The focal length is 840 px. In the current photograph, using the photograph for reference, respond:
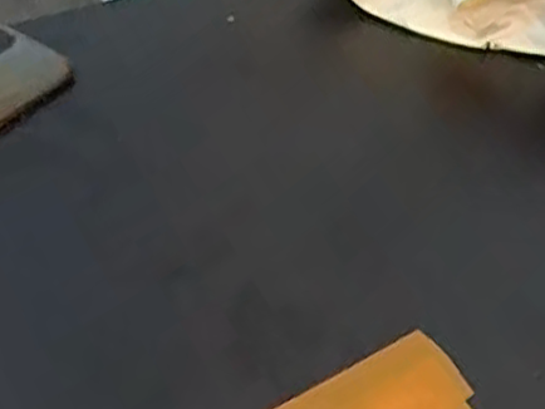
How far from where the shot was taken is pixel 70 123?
524 millimetres

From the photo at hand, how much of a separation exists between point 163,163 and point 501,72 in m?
0.277

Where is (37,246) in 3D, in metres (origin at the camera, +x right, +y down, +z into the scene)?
(-0.126, 0.022, 0.457)

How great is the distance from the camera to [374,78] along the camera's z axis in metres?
0.626

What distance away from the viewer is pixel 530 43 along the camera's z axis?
605 mm

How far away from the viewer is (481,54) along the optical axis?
62.0cm

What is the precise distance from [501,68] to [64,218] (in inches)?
13.47

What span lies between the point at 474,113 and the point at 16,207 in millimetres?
336

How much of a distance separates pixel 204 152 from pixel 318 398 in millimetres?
176

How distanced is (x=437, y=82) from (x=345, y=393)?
0.301 m

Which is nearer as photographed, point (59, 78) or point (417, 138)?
point (59, 78)

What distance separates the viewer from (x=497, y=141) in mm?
620

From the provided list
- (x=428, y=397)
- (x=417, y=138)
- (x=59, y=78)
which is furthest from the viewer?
(x=417, y=138)

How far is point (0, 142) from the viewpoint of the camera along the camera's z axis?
1.672 ft

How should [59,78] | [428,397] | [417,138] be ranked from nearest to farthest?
[428,397]
[59,78]
[417,138]

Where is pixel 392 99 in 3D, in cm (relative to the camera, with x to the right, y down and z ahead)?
(9.1, -7.9, 62.7)

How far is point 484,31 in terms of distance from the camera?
59.6cm

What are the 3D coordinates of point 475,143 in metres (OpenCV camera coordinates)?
(0.152, -0.046, 0.622)

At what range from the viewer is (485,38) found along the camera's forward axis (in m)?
0.600

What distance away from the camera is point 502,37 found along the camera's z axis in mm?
600

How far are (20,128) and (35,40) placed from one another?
0.071 metres
